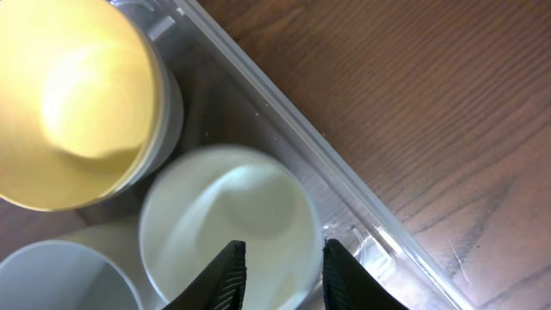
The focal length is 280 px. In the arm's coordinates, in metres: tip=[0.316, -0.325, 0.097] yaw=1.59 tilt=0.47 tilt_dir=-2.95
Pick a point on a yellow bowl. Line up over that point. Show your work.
Yellow bowl: pixel (81, 78)
Where the gripper would land: (288, 204)
Error right in the image ≈ -0.144 m
Error up in the image ≈ 0.087 m
Image right, in the arm's axes = (cos(yaw), sin(yaw)) = (cos(1.59), sin(1.59)) = (-0.019, 1.000)
Image up, in the arm's axes = (-sin(yaw), cos(yaw)) = (-1.000, -0.019)
Move = error right × image right + error up × image up = -0.144 × (-0.019, 1.000) + 0.087 × (-1.000, -0.019) = (-0.084, -0.146) m
Target = tip + move = (0.316, -0.325) + (-0.084, -0.146) = (0.232, -0.471) m
Distance to move = √((-0.084)² + (-0.146)²) = 0.168 m
Lined up before moving (within 0.02 m)? 0.168 ≥ 0.02, so no
